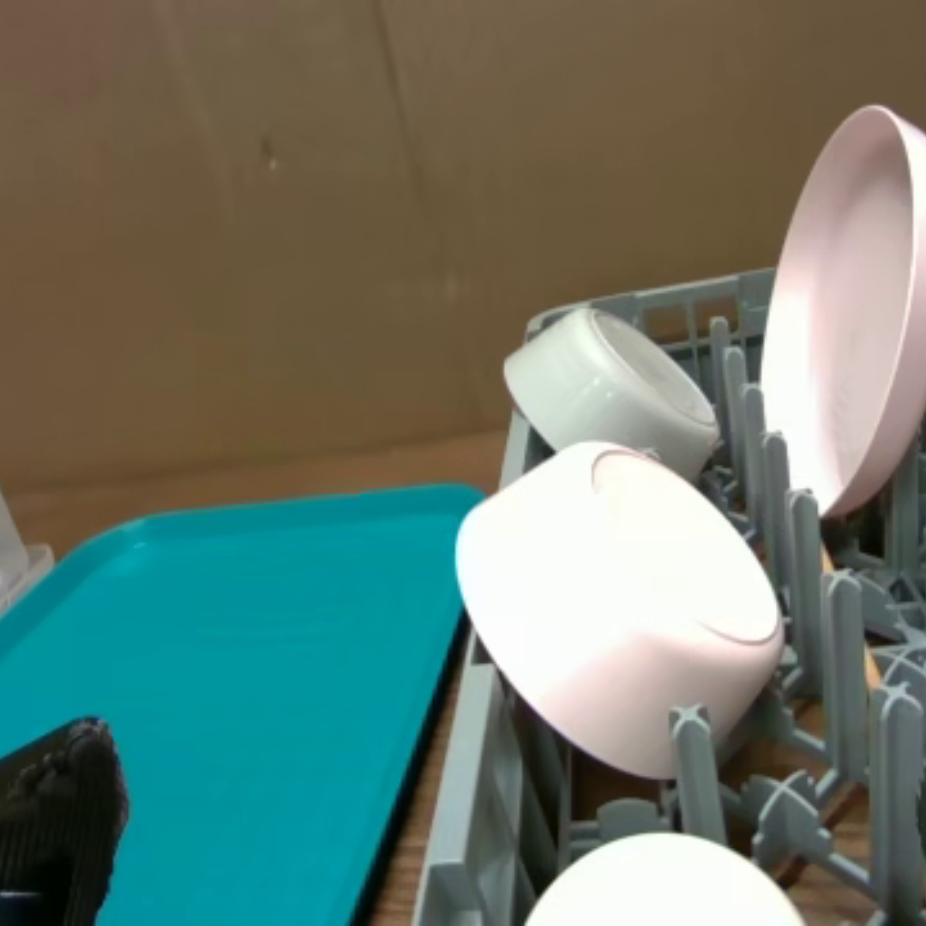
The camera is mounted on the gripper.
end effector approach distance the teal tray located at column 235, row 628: 31.4 centimetres.
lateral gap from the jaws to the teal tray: Left 16.1 centimetres.
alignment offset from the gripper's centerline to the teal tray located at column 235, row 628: Left 16.1 centimetres and down 21.0 centimetres.
